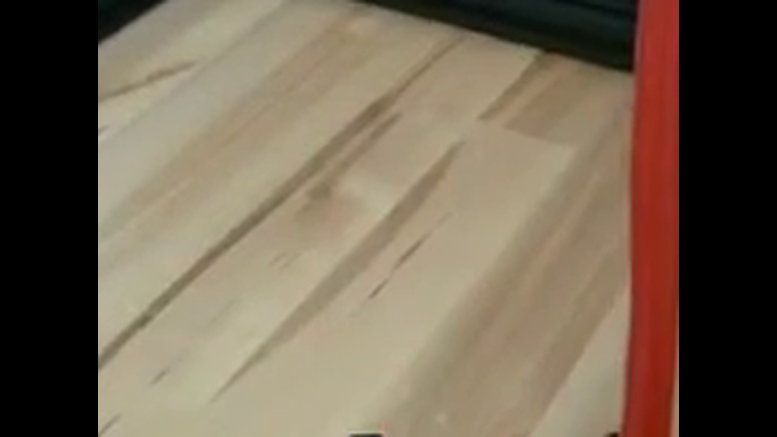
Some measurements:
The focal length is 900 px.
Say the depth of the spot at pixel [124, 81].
around 15.9in

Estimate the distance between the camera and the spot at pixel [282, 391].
around 10.4in

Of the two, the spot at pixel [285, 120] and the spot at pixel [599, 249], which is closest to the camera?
the spot at pixel [599, 249]

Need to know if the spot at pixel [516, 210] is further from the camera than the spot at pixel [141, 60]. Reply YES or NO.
NO

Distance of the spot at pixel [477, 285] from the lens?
around 11.6in

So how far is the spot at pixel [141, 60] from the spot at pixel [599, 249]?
around 9.0in

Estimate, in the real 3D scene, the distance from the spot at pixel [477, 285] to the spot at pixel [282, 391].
around 2.9in

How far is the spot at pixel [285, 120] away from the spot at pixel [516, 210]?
around 4.2in

